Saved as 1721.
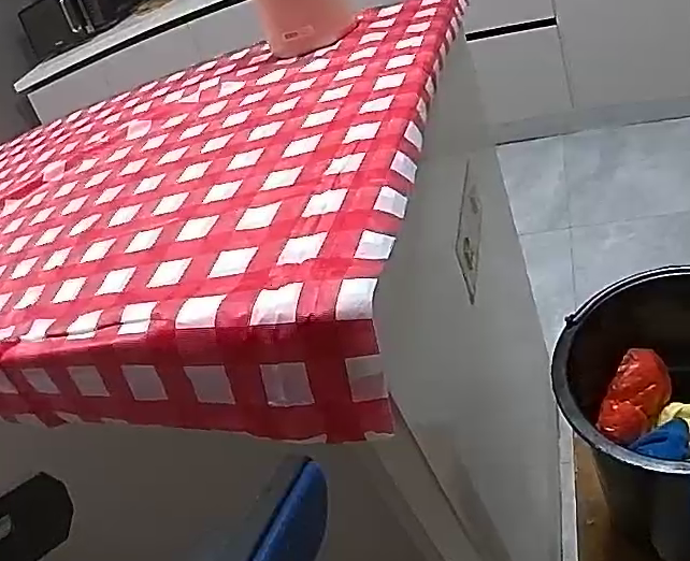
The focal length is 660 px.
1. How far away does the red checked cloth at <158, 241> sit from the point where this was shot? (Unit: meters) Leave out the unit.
0.560
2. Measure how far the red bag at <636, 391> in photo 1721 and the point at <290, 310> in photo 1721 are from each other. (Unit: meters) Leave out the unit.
0.375
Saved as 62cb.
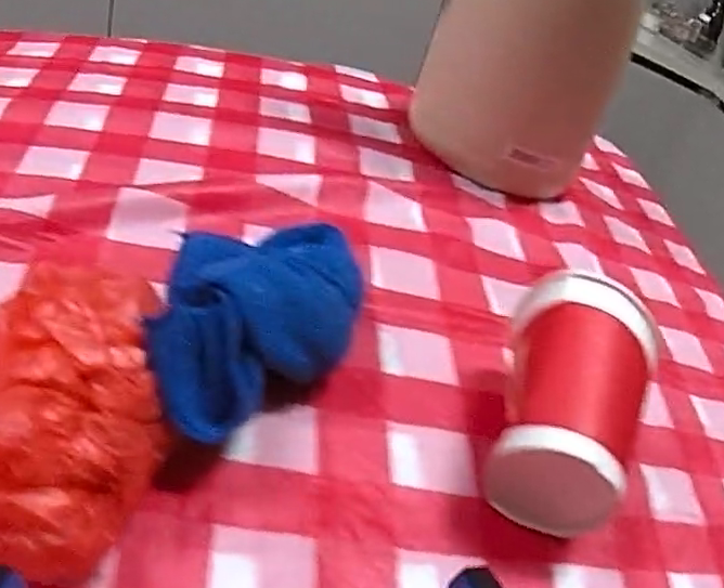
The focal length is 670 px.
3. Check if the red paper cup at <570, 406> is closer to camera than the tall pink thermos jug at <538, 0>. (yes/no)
Yes.
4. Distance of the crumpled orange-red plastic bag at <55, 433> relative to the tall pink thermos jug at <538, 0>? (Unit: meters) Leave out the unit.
0.344
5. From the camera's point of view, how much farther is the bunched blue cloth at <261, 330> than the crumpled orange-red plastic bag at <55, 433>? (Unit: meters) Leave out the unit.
0.063
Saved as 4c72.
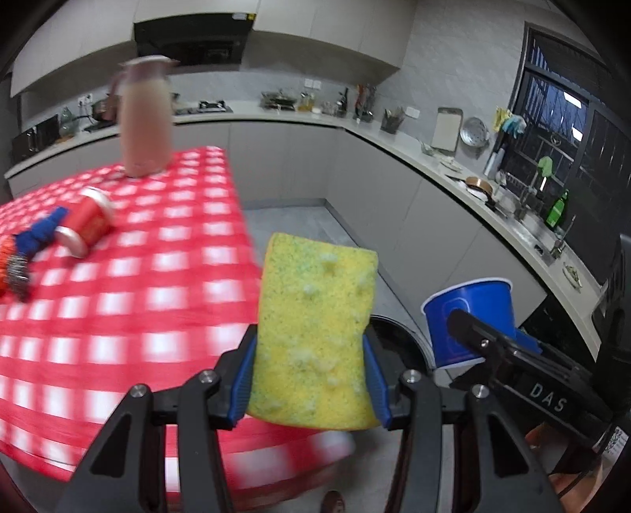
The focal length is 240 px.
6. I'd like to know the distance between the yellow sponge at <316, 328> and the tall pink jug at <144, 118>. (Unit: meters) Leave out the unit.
0.483
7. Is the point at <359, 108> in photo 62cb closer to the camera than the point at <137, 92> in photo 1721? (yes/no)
Yes.
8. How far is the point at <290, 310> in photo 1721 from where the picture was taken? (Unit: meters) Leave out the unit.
0.406
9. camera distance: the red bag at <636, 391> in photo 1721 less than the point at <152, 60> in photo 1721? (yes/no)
Yes.
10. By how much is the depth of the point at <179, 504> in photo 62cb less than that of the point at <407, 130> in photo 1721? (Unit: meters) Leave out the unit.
0.365
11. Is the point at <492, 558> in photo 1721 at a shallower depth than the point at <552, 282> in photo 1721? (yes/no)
Yes.
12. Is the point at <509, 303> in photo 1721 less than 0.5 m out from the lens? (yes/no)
No.
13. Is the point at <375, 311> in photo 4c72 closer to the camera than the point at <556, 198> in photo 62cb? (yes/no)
No.
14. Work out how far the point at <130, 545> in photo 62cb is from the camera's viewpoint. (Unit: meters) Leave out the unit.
0.179
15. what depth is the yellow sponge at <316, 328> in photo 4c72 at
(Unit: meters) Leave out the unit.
0.111
